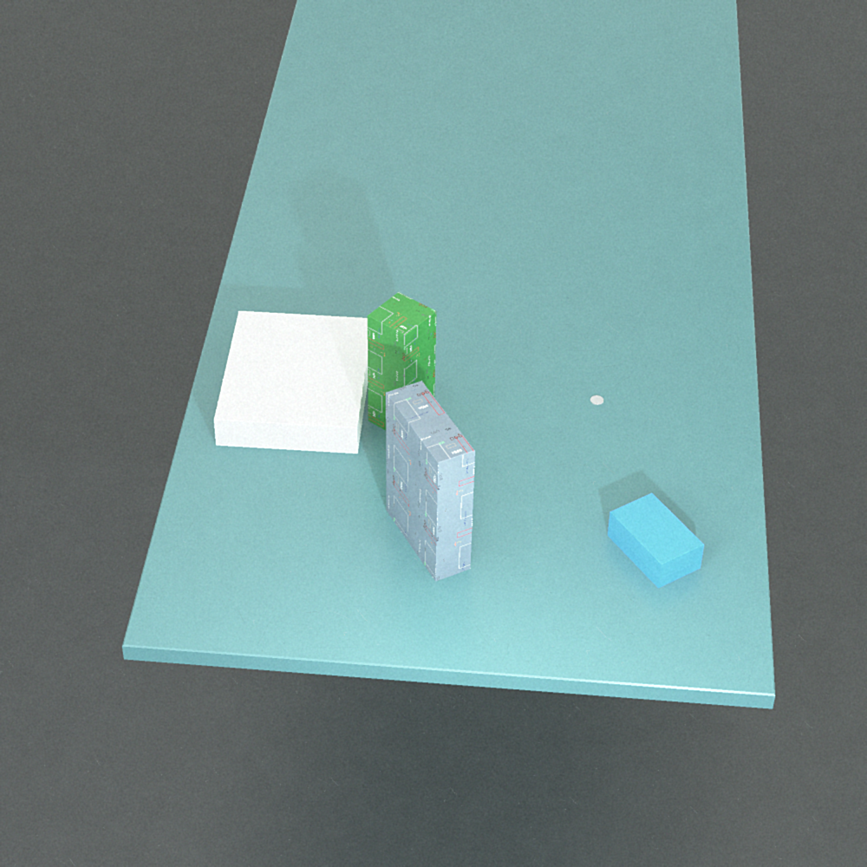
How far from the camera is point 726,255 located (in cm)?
323.1

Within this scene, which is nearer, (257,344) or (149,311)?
(257,344)

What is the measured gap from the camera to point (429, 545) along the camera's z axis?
265.0 centimetres

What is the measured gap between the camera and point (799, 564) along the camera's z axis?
398.1 cm

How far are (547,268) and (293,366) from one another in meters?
0.512

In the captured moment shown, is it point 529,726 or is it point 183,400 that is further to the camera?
point 183,400

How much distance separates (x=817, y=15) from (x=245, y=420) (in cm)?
331.0

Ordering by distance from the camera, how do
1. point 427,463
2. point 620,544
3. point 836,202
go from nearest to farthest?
point 427,463
point 620,544
point 836,202

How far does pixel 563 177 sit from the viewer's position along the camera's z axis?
3.389 m

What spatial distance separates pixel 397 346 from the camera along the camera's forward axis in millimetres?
2769

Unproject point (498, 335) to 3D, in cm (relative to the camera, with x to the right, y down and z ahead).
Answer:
(10.2, -15.6, 306.8)

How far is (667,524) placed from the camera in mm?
2695

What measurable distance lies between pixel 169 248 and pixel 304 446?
1.989 metres

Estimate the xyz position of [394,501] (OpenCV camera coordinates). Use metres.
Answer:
(-0.056, 0.096, 2.730)

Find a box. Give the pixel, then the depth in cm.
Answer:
(655, 540), 267.1 cm

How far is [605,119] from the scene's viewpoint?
3.526m

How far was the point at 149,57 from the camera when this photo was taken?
5.375m

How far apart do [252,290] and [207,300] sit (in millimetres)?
1468
